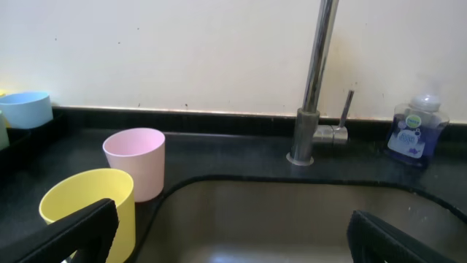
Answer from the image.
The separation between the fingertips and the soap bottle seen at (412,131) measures 446 millimeters.
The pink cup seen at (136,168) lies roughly 229 millimeters from the fingertips.
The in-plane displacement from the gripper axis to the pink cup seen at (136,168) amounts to 122 millimeters to the left and 104 millimeters down.
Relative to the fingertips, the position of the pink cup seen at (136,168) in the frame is higher.
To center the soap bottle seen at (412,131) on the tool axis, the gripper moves 309 millimeters to the right and 119 millimeters down.
